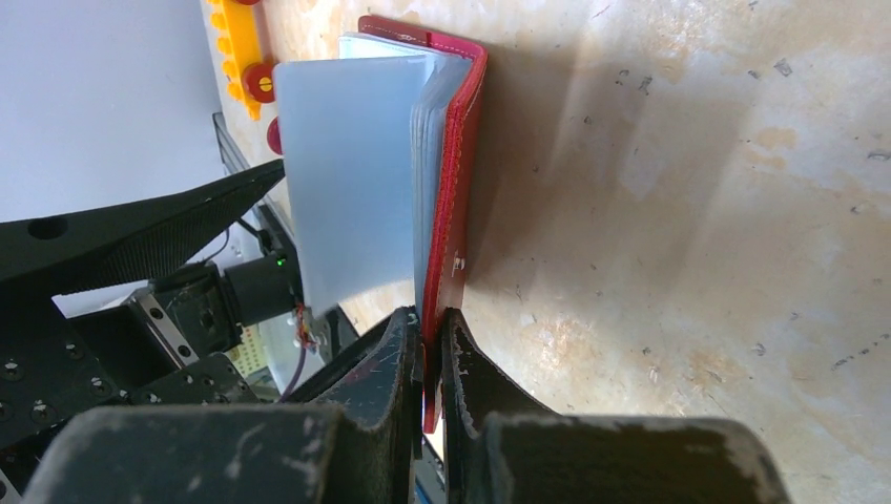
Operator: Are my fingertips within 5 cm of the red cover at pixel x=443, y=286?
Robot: yes
